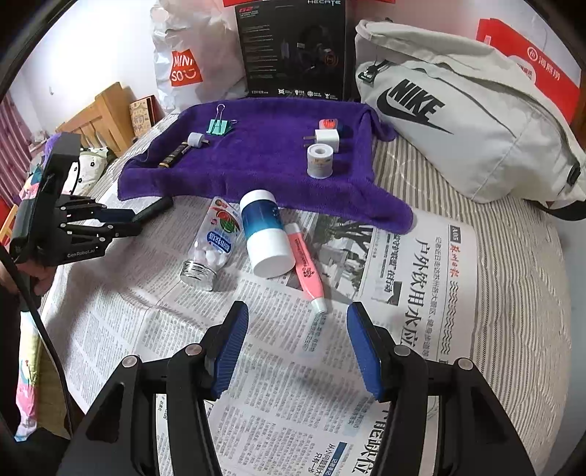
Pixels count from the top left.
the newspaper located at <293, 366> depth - 15 cm
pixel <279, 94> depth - 39 cm
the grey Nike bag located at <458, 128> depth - 19 cm
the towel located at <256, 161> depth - 27 cm
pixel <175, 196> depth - 26 cm
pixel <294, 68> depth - 33 cm
